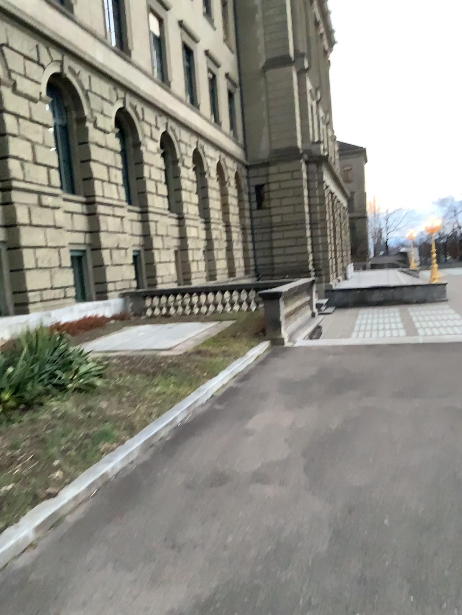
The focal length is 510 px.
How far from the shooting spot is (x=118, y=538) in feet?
9.87

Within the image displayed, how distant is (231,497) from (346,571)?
107 centimetres

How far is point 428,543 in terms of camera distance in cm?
276

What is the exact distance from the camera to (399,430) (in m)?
4.58

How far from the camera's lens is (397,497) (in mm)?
3287

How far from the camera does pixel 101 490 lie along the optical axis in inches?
146

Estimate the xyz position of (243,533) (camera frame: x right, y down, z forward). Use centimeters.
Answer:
(8, 135, 296)

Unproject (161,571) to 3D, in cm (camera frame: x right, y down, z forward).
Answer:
(-36, 140, 264)

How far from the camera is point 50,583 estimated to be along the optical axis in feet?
8.50

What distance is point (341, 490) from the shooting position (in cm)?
344

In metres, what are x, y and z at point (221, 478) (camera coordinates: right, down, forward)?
(-0.06, 1.31, 3.78)

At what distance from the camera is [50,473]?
3.83m

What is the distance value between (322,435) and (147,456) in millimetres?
1573

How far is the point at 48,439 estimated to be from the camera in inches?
175
